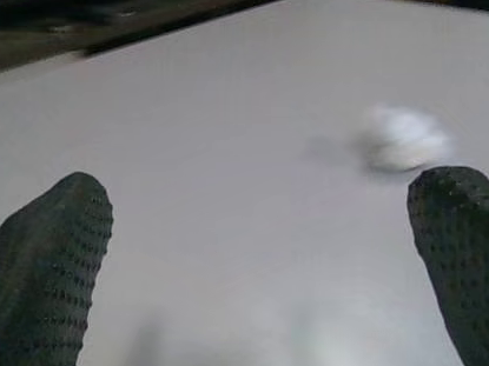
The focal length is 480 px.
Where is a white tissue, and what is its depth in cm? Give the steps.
Pixel: (405, 139)
Endpoints: (408, 108), (408, 168)
Size in the image = 168 - 108 = 60 px
True size ≈ 4.7 cm
Depth = focal length · true size / size in the image = 480 · 4.7 / 60 = 37.6 cm
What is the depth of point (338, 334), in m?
0.247
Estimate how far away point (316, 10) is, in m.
0.882
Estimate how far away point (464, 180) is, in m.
0.085
